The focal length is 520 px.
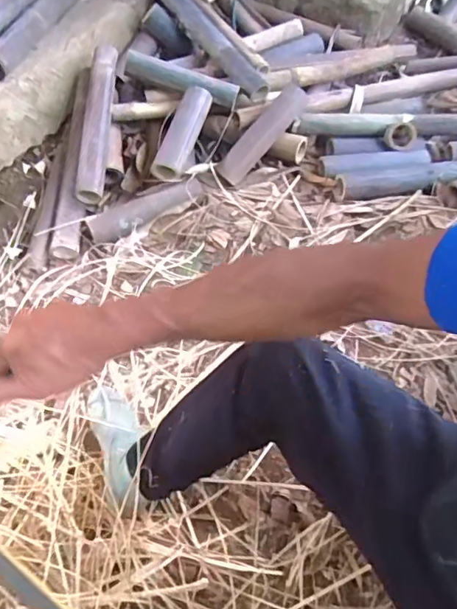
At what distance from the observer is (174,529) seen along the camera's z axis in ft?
3.09

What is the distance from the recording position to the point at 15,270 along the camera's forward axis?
1.29m

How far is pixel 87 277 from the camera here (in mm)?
1291

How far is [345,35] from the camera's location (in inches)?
68.63

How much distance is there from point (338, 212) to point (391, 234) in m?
0.15

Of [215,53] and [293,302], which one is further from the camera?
[215,53]

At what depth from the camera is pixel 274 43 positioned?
169.4 cm

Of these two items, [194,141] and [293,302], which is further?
[194,141]

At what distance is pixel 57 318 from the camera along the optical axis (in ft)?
1.50

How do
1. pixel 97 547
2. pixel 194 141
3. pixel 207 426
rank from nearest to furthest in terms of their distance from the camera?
pixel 207 426, pixel 97 547, pixel 194 141

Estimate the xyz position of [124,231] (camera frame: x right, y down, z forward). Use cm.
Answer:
(-27.2, -19.0, 133.9)

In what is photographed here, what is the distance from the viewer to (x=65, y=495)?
936 mm

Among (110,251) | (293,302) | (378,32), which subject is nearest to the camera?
(293,302)

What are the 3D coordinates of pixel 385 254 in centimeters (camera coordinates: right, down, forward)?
(12.5, -4.0, 41.6)

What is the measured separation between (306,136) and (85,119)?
624mm

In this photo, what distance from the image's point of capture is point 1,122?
132.9cm

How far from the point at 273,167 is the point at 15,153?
0.73 m

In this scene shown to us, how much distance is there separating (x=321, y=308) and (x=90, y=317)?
0.20 m

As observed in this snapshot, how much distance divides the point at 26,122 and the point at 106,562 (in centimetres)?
111.8

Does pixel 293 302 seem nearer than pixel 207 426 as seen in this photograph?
Yes

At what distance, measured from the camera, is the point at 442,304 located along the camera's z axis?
352 mm

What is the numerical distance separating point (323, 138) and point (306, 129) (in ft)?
0.20

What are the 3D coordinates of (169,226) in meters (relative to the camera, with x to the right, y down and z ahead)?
(-0.155, -0.207, 1.364)
